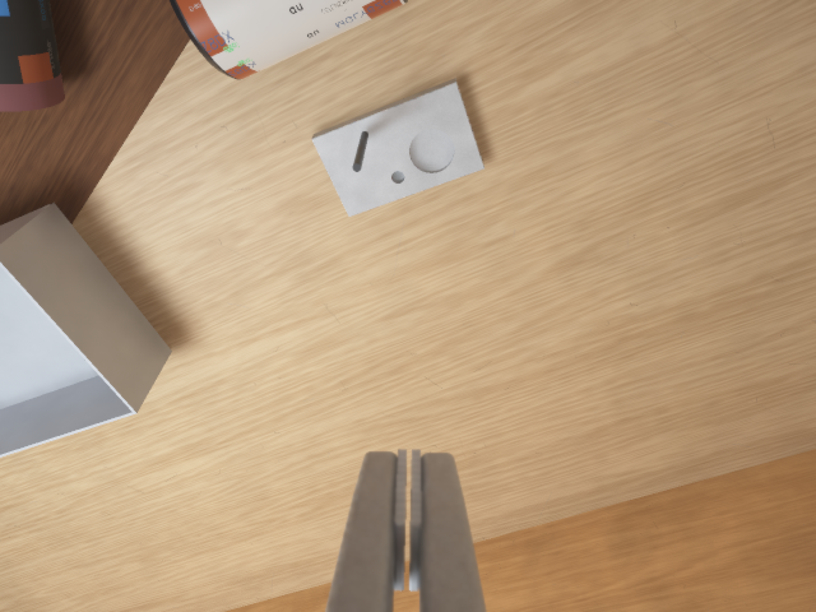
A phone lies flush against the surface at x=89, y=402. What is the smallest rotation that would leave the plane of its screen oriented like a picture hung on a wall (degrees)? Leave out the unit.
0
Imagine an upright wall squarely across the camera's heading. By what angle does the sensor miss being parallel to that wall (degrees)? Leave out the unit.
56
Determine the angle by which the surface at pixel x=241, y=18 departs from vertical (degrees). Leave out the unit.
76
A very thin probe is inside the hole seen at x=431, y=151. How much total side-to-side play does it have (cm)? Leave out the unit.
3.0
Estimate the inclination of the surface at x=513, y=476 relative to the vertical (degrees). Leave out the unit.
90
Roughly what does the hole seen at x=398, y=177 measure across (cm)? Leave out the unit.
0.9
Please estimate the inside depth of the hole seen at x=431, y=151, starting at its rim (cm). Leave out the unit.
0.4
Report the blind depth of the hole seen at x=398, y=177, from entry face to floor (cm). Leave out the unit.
0.5
